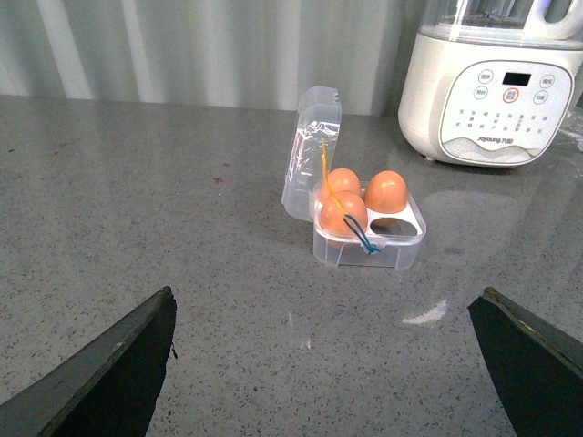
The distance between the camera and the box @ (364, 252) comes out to 31cm.
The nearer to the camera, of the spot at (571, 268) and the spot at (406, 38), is the spot at (571, 268).
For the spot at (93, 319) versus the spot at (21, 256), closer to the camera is the spot at (93, 319).
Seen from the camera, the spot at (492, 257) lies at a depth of 35cm.
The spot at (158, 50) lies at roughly 69cm from the camera.
